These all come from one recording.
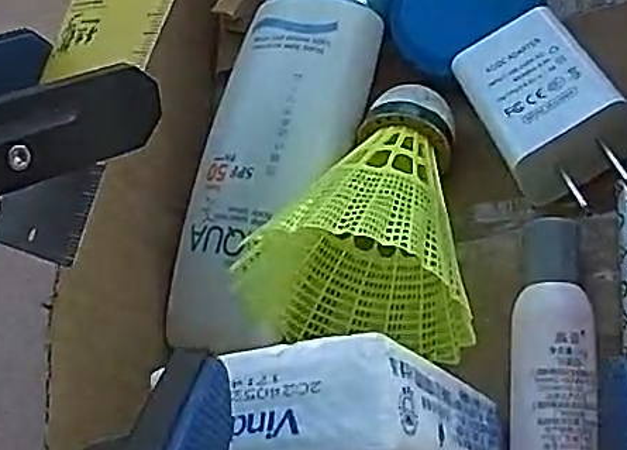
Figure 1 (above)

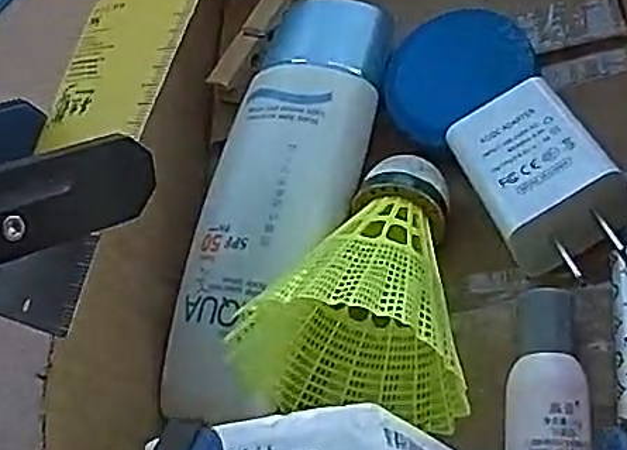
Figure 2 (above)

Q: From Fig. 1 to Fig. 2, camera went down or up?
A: up
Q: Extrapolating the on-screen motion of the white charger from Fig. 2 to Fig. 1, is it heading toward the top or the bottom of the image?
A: the top
